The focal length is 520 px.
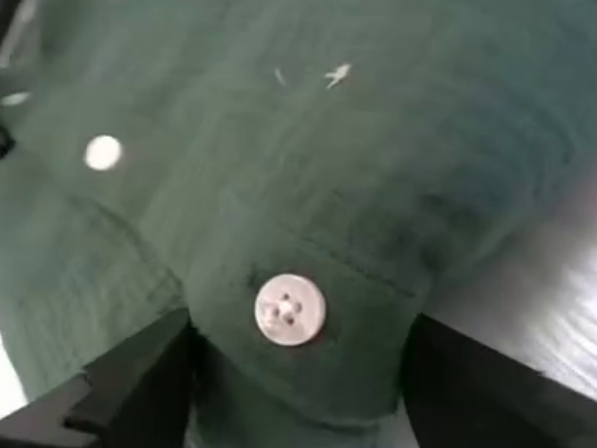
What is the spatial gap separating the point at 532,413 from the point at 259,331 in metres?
0.051

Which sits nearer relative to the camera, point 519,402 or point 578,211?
point 519,402

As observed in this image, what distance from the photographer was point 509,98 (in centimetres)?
10.4

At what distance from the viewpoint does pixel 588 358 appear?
10.2 cm

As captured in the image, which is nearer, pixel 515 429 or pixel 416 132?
pixel 515 429

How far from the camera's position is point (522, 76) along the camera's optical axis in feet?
0.343

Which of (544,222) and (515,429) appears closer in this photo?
(515,429)

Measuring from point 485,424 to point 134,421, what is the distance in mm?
47

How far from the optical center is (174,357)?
83 millimetres

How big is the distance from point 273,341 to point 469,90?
0.201 feet

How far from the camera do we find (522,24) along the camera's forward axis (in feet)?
0.350

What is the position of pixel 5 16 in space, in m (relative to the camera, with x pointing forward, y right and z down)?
(0.458, -0.270, -0.192)

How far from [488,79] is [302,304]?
5.6 cm

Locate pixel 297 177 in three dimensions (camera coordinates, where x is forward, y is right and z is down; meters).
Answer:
(0.116, -0.001, -0.010)

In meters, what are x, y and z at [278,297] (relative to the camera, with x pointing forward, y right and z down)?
(0.102, -0.004, 0.015)

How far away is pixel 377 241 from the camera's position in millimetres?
102

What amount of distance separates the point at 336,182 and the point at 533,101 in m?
0.040

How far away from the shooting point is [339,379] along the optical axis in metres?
0.100

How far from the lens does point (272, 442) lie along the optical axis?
10.2 cm

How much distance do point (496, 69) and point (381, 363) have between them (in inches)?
2.38

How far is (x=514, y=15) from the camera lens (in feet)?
0.354
